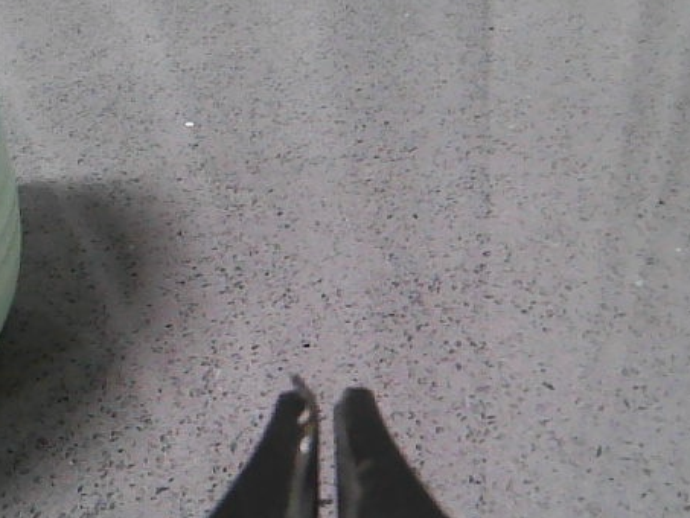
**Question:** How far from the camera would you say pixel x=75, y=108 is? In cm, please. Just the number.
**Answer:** 44.2

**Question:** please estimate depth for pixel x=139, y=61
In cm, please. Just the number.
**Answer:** 47.7

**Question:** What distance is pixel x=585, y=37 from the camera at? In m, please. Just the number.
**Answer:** 0.432

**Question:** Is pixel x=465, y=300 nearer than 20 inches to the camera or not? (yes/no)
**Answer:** Yes

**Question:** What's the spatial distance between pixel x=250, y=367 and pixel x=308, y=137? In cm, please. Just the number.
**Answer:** 15.2

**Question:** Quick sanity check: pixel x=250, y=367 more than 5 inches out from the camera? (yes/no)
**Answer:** Yes

